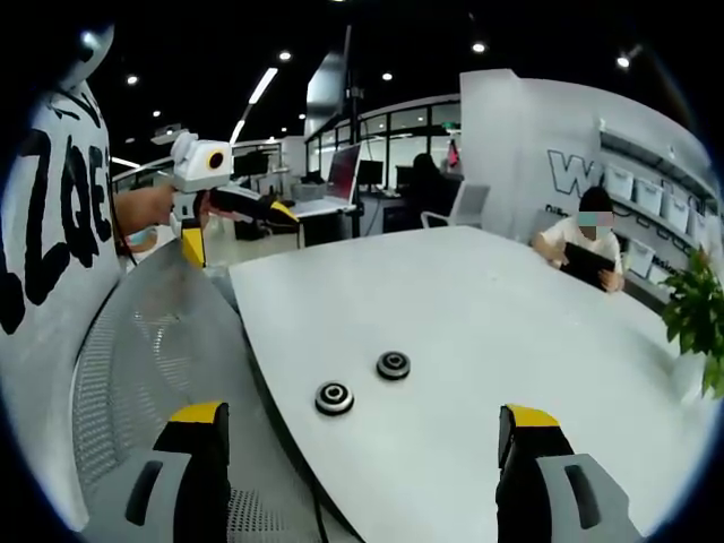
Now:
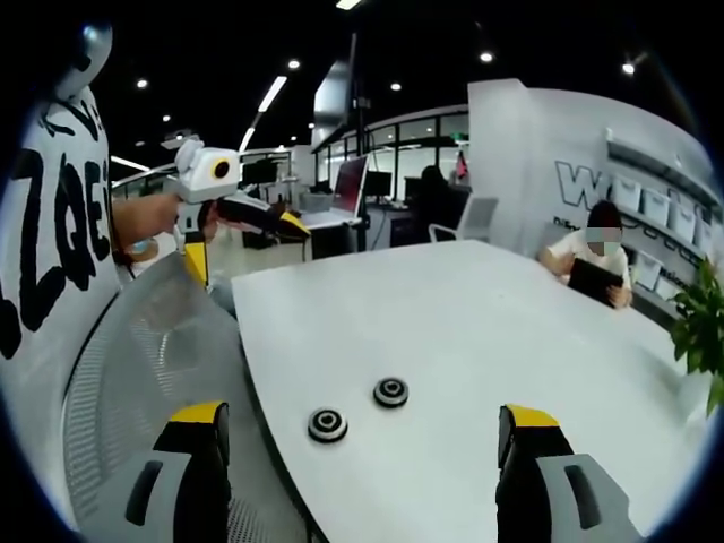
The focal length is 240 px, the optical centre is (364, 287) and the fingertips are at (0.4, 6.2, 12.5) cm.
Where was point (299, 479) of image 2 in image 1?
[307, 453]
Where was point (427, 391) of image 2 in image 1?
[427, 365]
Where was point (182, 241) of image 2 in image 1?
[179, 228]
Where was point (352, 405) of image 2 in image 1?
[356, 378]
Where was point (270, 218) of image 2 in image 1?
[262, 208]
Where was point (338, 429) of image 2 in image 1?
[344, 402]
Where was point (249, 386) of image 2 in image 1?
[253, 368]
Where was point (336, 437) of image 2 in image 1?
[343, 409]
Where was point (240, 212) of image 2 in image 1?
[232, 202]
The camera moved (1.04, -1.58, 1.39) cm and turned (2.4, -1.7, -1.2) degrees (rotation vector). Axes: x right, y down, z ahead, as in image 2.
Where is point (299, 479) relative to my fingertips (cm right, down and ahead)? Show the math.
Match in image 1: (307, 453)
Lens distortion: too large to triangulate
Depth by eye: about 17.3 cm
Right of the camera: about -6.4 cm
Down from the camera: about 18.8 cm
Offset = (right, down, depth) - fingertips = (-6.4, 18.8, 17.3) - (0.4, 6.2, 12.5) = (-6.8, 12.6, 4.8) cm
Between the fingers? no
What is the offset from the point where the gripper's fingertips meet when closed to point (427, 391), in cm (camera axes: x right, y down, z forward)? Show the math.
Match in image 1: (427, 365)
Lens distortion: too large to triangulate
Depth by eye: about 29.1 cm
Right of the camera: about 8.3 cm
Down from the camera: about 14.0 cm
Offset = (right, down, depth) - fingertips = (8.3, 14.0, 29.1) - (0.4, 6.2, 12.5) = (7.9, 7.8, 16.6) cm
Between the fingers? no
